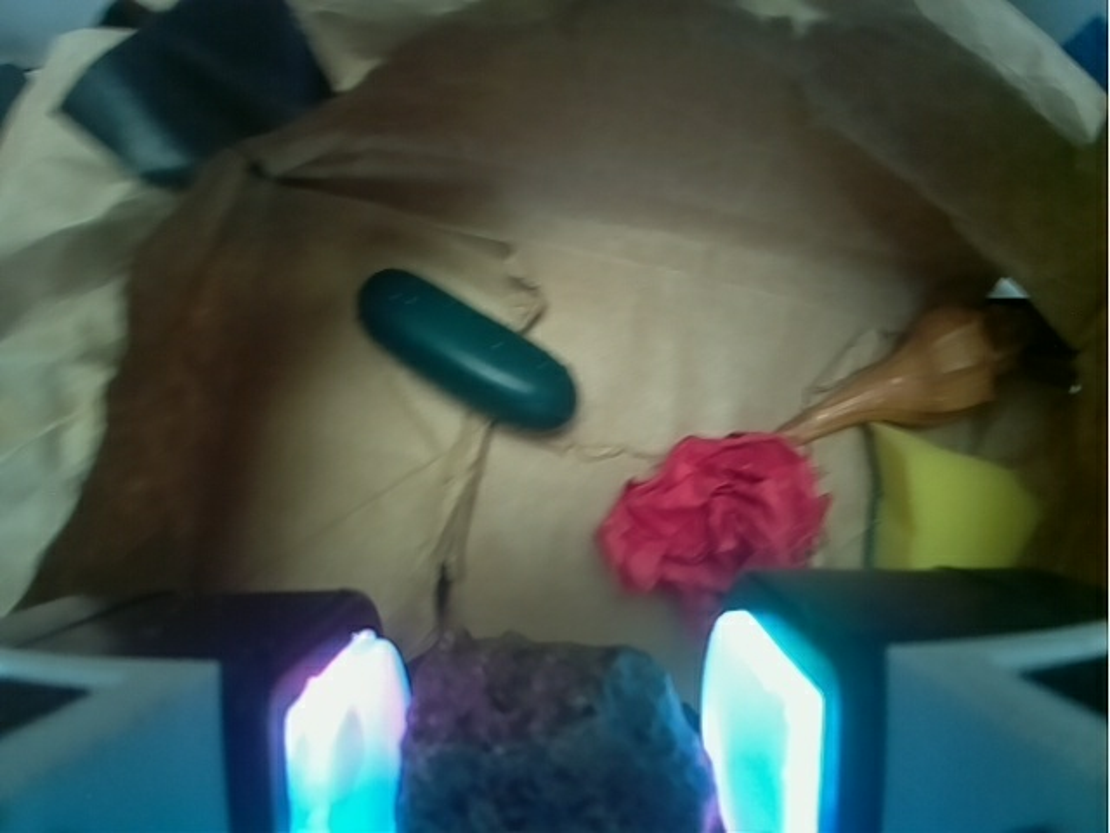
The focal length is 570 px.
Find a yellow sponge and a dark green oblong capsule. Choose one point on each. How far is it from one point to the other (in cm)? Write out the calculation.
Yellow sponge: at (954, 511), depth ≈ 14.6 cm
Dark green oblong capsule: at (441, 337), depth ≈ 16.3 cm
Offset in the image plane ≈ 14.7 cm
Depth offset = 16.3 - 14.6 = 1.7 cm
Distance = √(offset in the image plane² + depth offset²) = √(14.7² + 1.7²) = 14.8 cm
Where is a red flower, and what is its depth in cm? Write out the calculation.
Location: (734, 504)
Edge pixels: (617, 570), (809, 466)
Apparent size = √((809 - 617)² + (570 - 466)²) = 218 px
Actual size ≈ 5.8 cm
Distance = focal length × actual size / apparent size = 570 × 5.8 / 218 = 15.2 cm
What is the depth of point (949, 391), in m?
0.16
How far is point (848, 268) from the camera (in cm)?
17.4
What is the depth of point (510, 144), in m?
0.17
